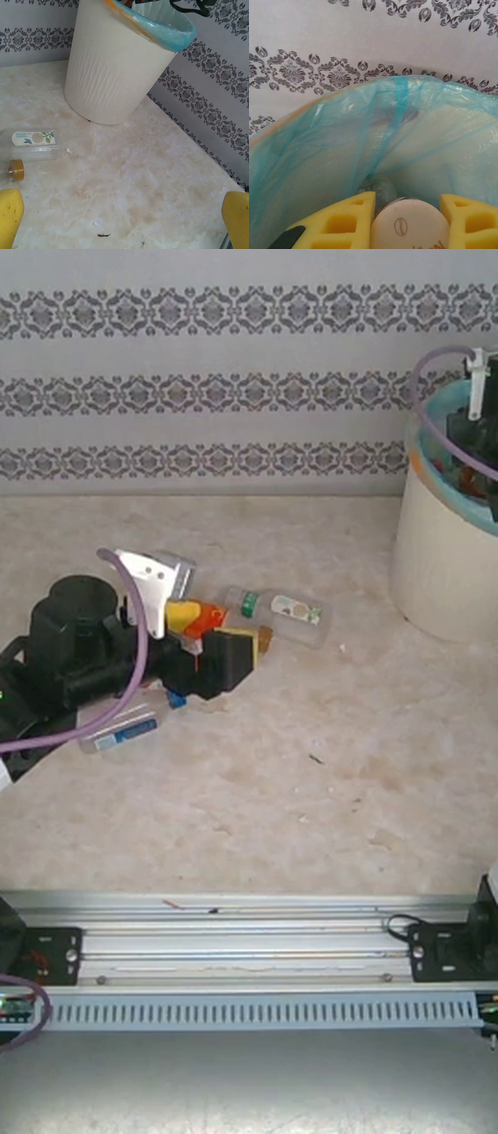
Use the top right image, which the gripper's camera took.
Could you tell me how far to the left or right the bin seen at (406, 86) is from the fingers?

right 0.4 cm

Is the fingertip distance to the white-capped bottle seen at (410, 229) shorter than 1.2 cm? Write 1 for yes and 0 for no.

0

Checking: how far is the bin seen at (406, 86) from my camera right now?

16.0 cm

